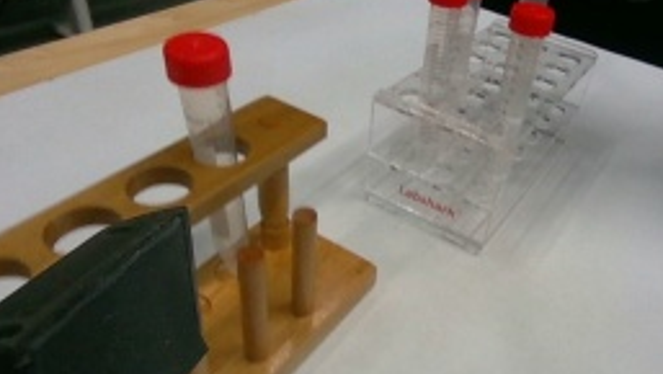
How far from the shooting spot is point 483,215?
11.57 inches

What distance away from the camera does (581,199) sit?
1.153ft

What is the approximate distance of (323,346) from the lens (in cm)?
25.9

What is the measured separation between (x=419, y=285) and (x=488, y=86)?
12.4cm

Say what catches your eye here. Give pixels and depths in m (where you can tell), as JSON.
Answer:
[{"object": "clear plastic rack", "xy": [455, 202]}, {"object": "wooden rack", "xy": [259, 158], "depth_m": 0.226}]

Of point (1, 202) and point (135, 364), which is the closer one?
point (135, 364)

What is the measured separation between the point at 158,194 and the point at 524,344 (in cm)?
22.1

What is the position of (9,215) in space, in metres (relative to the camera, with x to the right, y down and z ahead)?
(-0.169, 0.016, 0.324)

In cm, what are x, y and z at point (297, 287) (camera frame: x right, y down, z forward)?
(-1.3, 4.3, 24.1)

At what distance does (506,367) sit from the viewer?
248 mm

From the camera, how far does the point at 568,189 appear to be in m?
0.36

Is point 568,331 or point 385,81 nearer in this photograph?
point 568,331

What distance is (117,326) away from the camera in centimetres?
7.3

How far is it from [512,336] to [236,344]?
0.425 ft

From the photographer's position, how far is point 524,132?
0.28 metres

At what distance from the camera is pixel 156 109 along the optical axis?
415mm

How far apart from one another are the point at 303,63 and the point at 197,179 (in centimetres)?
29.0

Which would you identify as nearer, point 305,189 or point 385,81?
point 305,189
